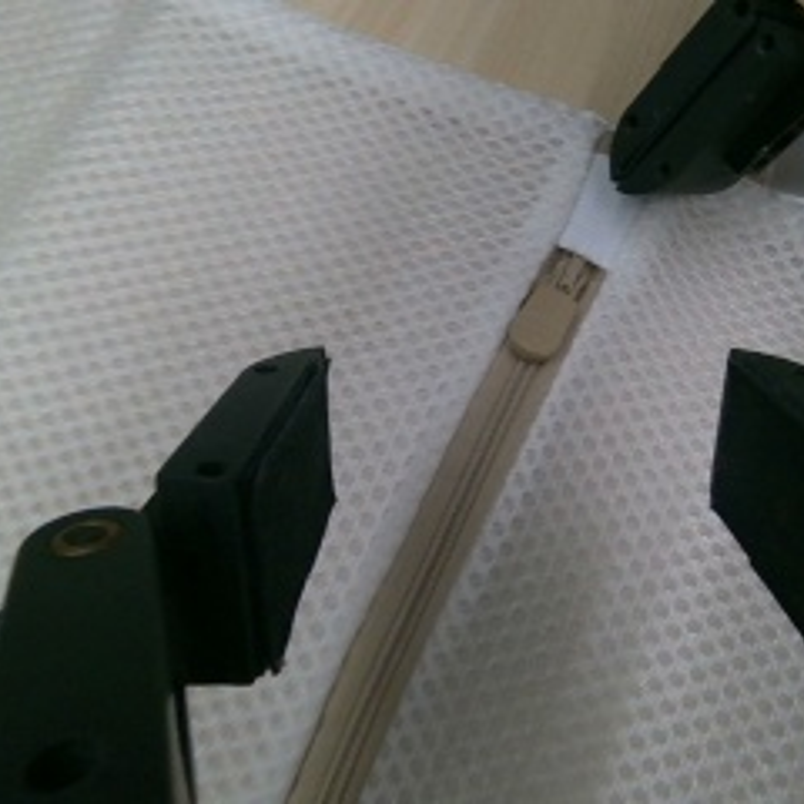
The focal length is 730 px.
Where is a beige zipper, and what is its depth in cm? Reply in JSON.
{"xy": [507, 403], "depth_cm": 14.7}
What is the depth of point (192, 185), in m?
0.156
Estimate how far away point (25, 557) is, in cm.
6.5
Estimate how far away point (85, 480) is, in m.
0.137
